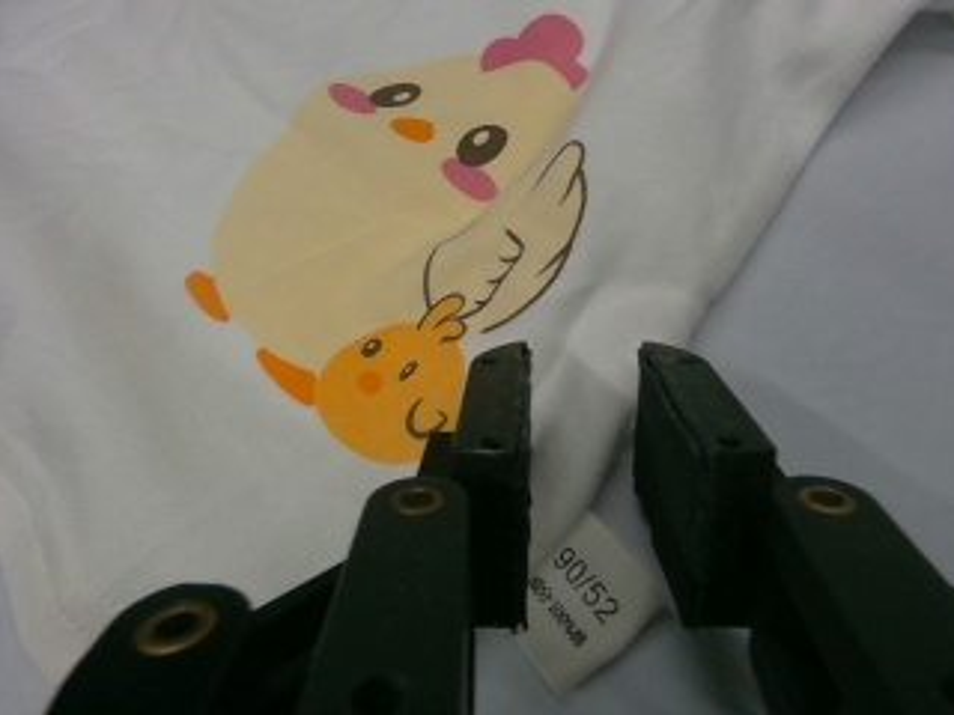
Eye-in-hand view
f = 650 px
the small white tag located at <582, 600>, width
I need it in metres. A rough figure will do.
0.02 m
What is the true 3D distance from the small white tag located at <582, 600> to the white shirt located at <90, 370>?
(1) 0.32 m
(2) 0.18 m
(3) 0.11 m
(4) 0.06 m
(3)
